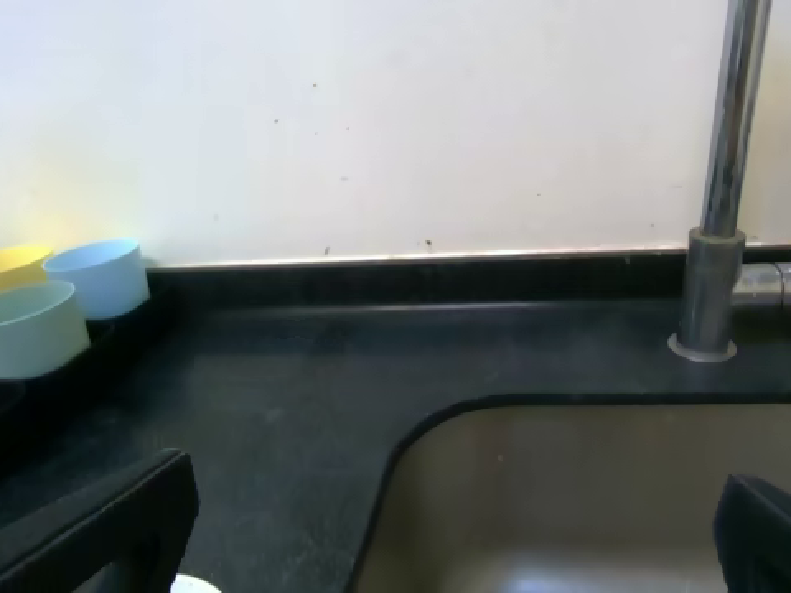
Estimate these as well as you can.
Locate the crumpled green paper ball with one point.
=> I'd need a view that shows the crumpled green paper ball, and this one doesn't.
